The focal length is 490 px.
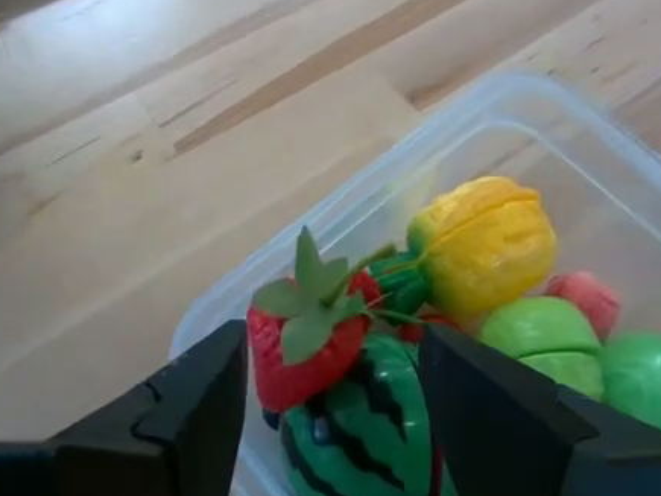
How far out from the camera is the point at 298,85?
24.9 cm

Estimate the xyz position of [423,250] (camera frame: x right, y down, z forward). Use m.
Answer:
(0.034, 0.001, 0.183)

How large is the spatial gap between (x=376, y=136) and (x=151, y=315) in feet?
0.441

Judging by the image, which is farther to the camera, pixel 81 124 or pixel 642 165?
pixel 642 165

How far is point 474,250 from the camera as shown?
17.4 cm

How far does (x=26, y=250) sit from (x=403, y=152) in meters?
0.174

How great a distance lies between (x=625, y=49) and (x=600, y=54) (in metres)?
0.017

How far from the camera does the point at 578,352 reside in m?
0.158

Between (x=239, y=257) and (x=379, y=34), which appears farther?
(x=379, y=34)

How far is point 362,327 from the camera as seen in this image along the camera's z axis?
0.434 ft

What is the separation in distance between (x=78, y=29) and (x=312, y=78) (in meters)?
0.120

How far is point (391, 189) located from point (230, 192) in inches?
2.93

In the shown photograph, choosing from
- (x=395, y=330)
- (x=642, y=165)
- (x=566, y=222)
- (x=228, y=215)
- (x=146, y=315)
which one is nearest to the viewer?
(x=395, y=330)

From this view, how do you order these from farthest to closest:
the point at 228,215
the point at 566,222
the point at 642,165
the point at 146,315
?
1. the point at 642,165
2. the point at 566,222
3. the point at 228,215
4. the point at 146,315

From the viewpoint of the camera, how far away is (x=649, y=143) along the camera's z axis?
0.269 meters

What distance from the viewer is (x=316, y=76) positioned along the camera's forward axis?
0.253 meters

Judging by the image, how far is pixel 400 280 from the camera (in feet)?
0.588

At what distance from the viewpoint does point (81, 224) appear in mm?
202

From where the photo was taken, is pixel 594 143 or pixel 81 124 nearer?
pixel 81 124

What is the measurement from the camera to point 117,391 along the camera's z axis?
179 mm

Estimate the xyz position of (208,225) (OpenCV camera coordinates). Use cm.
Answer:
(-5.3, -0.9, 21.1)

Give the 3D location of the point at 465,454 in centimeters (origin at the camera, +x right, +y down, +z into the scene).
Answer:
(2.3, 3.5, 8.5)

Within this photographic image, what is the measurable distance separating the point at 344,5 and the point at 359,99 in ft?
0.212
